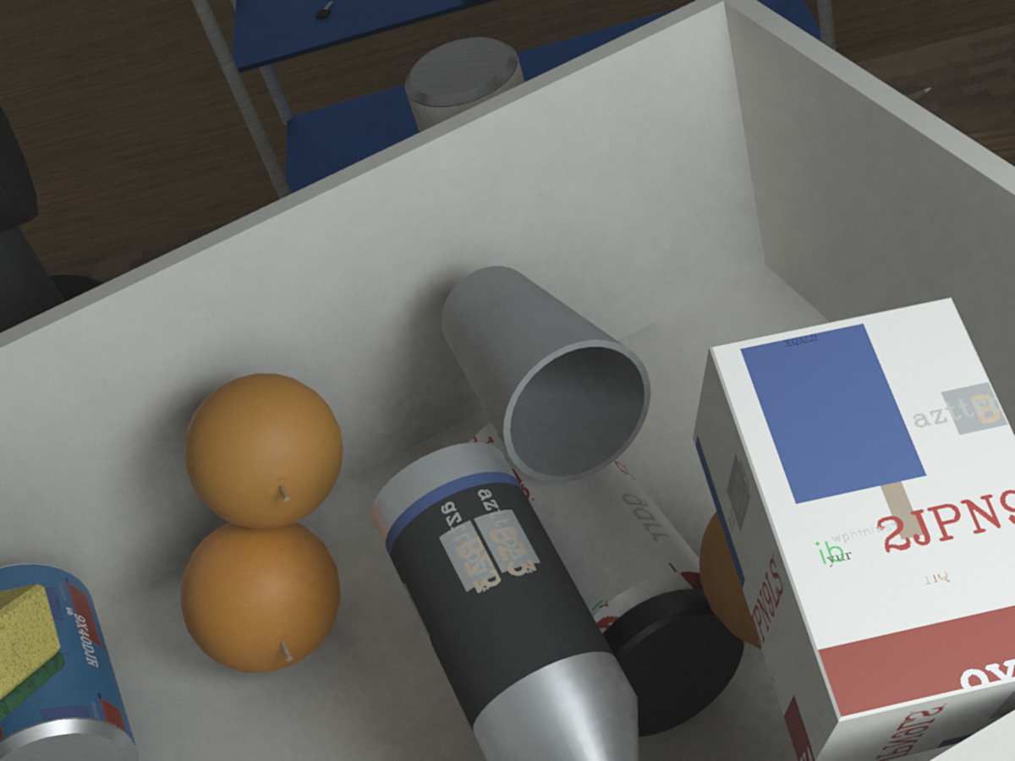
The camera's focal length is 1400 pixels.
Q: In this picture, how far from the camera is the spot at 668,681 in centimeters?
A: 56.2
Q: For this image, determine the depth of the cup at 562,397. (Unit: centimeters)
A: 63.4
Q: What distance is the spot at 144,644 from the camera at in centimeters?
A: 69.5
Q: camera to the spot at 647,719 longer than camera to the spot at 434,265? Write 1 for yes and 0 for no.
A: 0
Q: is the spot at 792,281 further away than 40 centimeters from cam
Write 1 for yes and 0 for no.
A: 1
Q: Order the spot at 611,26 and the spot at 273,385 by distance to the camera: which is closest?
A: spot at 273,385
